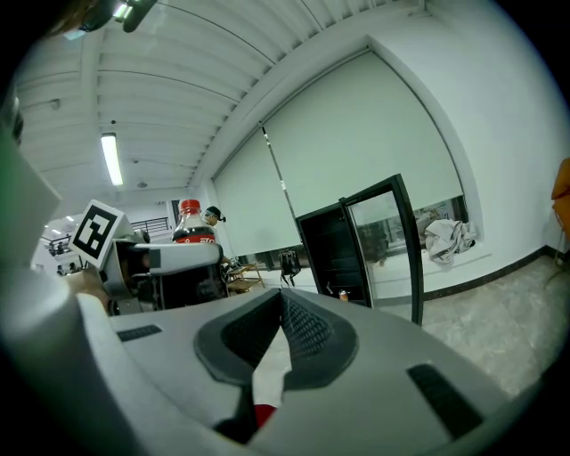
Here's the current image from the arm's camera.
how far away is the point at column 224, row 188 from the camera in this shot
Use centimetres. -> I'd say 246.1 cm.
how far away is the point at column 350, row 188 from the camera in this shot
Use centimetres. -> Roughly 119.2 cm.
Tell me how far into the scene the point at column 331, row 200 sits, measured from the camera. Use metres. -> It's 1.330 m away.
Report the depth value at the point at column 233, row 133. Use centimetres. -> Depth: 172.4 cm.
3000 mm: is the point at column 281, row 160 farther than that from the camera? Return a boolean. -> False
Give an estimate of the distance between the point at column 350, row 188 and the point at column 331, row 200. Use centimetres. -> Best guess: 22.6 cm.
